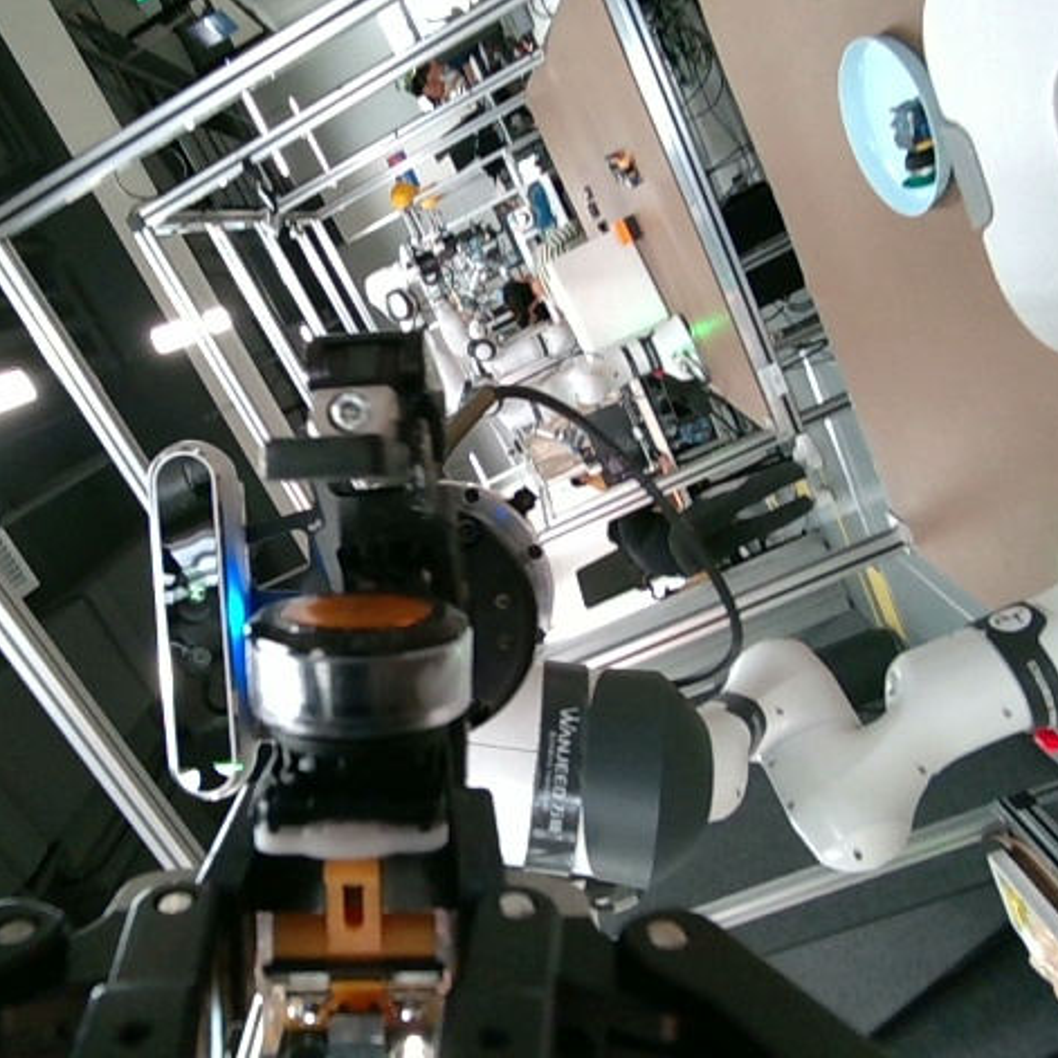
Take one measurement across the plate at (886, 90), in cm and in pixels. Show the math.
True size ~ 17.6 cm
Edge pixels: (871, 36), (916, 214)
Size in pixels = sqrt((916 - 871)**2 + (214 - 36)**2) = 184 px
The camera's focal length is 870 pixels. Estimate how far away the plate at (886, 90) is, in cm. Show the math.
Depth = focal length * true size / size in pixels = 870 * 17.6 / 184 = 83.2 cm
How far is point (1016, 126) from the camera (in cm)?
45.2
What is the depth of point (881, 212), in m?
1.02
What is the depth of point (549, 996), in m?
0.09
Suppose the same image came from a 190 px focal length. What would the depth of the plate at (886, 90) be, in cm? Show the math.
Depth = focal length * true size / size in pixels = 190 * 17.6 / 184 = 18.2 cm
